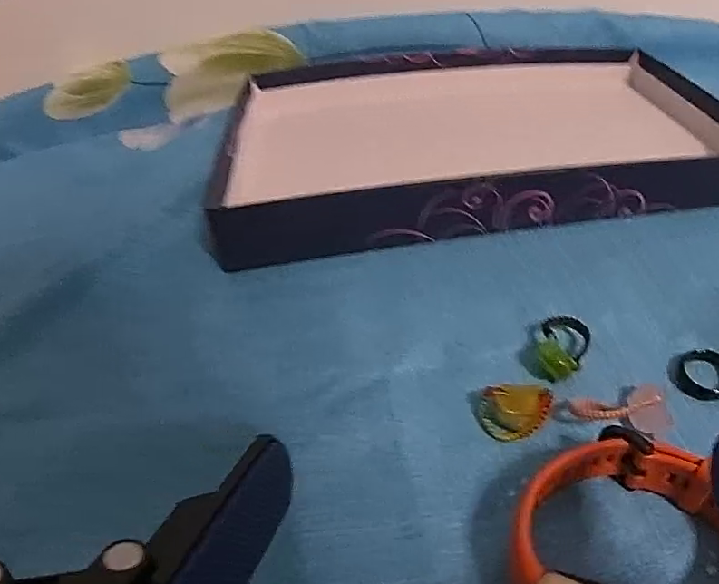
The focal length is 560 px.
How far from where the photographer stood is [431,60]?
36.6 cm

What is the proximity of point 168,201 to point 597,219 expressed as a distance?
0.737ft

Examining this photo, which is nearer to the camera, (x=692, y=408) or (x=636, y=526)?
(x=636, y=526)

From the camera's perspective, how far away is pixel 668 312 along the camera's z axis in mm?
189

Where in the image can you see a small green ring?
(553, 353)

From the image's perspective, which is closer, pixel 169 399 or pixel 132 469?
pixel 132 469

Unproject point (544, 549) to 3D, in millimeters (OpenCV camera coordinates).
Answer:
(45, 68, 129)

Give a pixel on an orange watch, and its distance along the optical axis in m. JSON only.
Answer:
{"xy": [631, 557], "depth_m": 0.121}

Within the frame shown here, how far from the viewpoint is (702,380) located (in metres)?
0.16

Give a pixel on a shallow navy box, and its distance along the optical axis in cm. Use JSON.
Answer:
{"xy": [495, 221], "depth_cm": 23.7}

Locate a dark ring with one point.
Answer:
(704, 377)

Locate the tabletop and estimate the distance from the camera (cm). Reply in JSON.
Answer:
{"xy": [69, 335], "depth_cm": 22.0}

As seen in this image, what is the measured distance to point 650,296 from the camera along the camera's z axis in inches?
7.76

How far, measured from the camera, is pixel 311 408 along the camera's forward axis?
0.18 metres

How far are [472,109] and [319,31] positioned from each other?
0.16 m

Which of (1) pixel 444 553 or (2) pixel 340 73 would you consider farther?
(2) pixel 340 73

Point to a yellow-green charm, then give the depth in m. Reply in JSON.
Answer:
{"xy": [515, 412], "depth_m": 0.157}

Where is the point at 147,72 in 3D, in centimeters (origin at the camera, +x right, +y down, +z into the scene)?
(-18.8, -17.9, 42.3)

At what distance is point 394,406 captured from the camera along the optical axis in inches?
6.85

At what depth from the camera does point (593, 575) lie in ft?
0.39

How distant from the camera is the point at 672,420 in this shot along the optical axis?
0.499ft

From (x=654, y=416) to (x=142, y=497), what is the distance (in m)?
0.16

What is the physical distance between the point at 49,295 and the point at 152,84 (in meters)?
0.25
